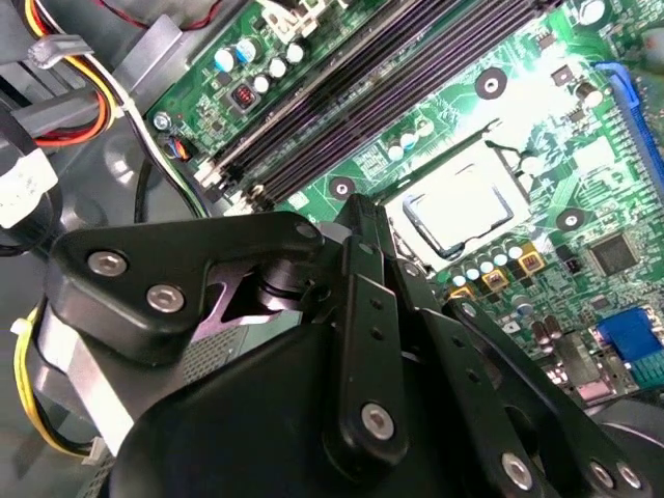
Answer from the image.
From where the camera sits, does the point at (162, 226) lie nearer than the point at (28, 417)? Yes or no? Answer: yes
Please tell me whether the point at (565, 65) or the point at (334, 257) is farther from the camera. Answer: the point at (565, 65)
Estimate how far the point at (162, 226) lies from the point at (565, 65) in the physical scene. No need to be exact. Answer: 156 mm
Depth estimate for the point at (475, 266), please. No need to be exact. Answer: 202 mm
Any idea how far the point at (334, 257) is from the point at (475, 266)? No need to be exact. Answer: 109 mm
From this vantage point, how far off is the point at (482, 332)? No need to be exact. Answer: 112 mm
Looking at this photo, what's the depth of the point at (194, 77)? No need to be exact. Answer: 172 mm
